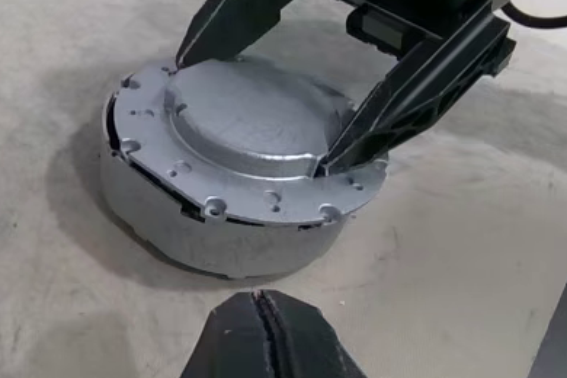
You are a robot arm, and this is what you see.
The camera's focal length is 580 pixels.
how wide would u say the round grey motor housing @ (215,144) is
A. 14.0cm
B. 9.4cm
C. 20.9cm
B
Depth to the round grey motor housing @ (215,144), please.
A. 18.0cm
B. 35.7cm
A
